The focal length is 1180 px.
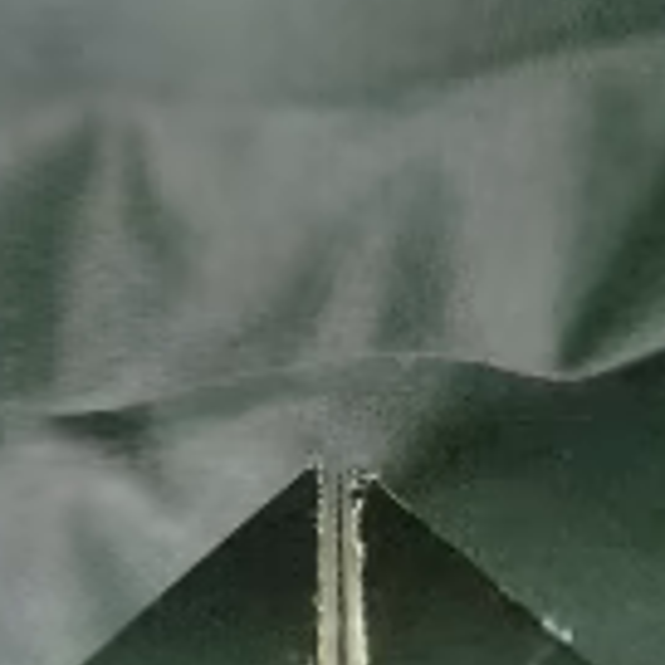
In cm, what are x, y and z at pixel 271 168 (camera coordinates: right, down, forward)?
(-1.0, -2.7, 19.1)

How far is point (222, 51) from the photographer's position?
0.18m

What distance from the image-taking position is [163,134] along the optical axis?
0.574 ft

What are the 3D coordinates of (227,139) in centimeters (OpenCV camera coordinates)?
(-1.6, -3.0, 18.3)

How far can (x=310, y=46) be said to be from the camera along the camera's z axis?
18.8 centimetres

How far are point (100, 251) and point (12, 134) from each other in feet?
0.08

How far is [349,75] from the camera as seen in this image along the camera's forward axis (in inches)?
7.67

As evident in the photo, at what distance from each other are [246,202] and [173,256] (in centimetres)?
1.5

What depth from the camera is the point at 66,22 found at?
0.518 feet

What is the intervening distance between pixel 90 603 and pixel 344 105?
9.3cm

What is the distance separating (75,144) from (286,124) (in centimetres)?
3.8

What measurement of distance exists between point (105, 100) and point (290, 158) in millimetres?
36

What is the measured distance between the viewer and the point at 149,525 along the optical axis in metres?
0.20

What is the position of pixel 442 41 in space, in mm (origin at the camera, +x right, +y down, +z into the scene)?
(19, -51, 206)

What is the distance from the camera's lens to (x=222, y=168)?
0.18m

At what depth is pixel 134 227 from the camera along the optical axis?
0.18 m

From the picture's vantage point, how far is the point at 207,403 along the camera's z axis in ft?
0.65

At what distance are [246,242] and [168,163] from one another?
0.02 meters
